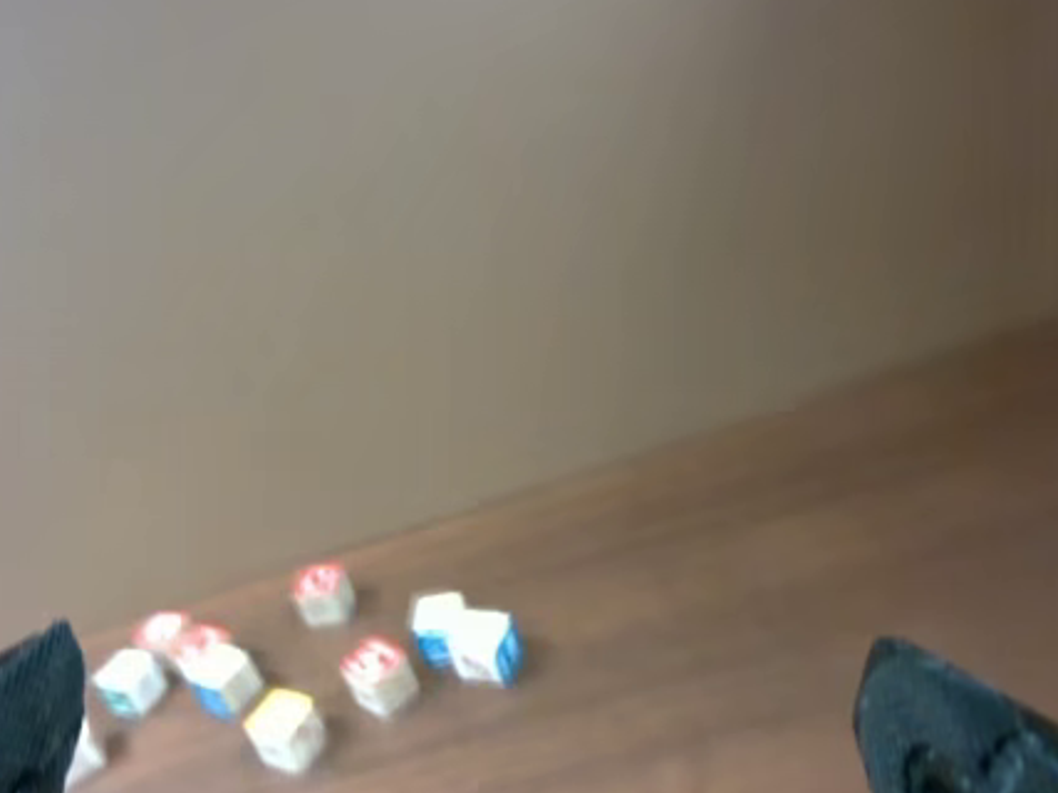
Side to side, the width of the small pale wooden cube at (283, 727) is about 46 mm.
